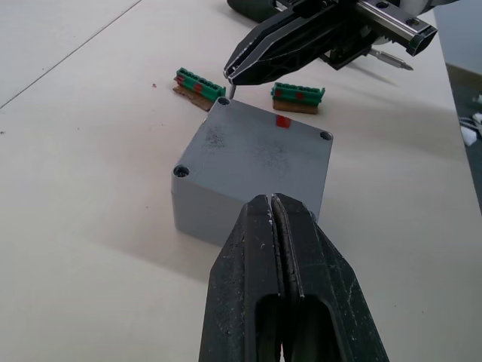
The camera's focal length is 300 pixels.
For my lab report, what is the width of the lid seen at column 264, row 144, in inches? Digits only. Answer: 2.6
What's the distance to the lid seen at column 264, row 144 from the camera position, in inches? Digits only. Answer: 6.0
